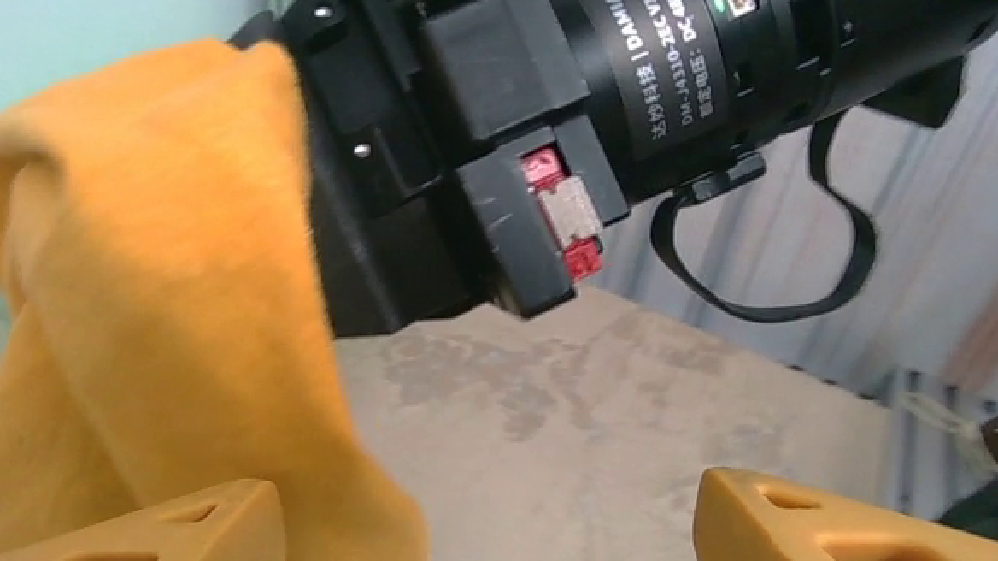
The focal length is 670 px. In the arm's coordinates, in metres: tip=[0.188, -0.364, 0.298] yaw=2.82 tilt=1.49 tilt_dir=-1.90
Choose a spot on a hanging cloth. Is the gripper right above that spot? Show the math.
Hanging cloth: at (144, 298)
Spot straight below the gripper: below the image
Gap right in the image: about -0.049 m
Gap up in the image: about 0.010 m
Image right, in the arm's axes = (cos(yaw), sin(yaw)) = (cos(2.82), sin(2.82)) = (-0.949, 0.316)
Image up, in the arm's axes = (-sin(yaw), cos(yaw)) = (-0.316, -0.949)
Move = gap right * image right + gap up * image up = -0.049 * (-0.949, 0.316) + 0.010 * (-0.316, -0.949) = (0.043, -0.025) m
Target = tip + move = (0.188, -0.364) + (0.043, -0.025) = (0.231, -0.389) m
Distance to move = sqrt(0.043^2 + (-0.025)^2) = 0.050 m
Lined up (within 0.02 m)? 0.050 >= 0.02, so no
